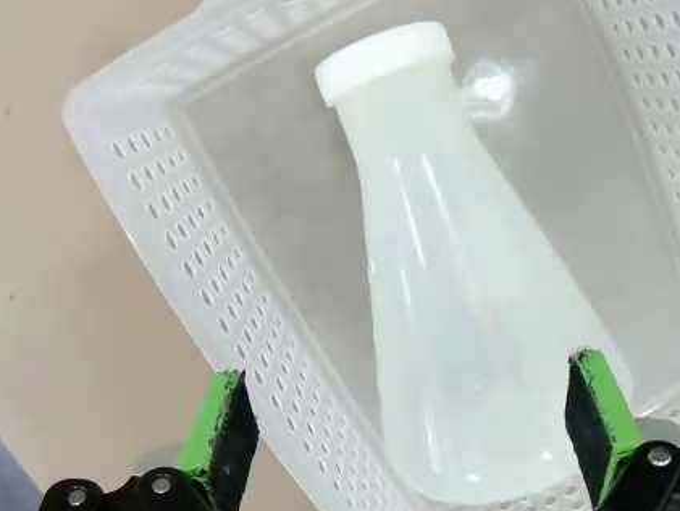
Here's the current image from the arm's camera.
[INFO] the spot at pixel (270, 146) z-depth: 24.9 cm
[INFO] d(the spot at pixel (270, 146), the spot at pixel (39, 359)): 17.4 cm
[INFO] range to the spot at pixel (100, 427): 29.9 cm
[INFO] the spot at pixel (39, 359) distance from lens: 28.7 cm
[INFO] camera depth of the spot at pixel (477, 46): 23.5 cm
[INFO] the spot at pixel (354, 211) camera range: 25.9 cm
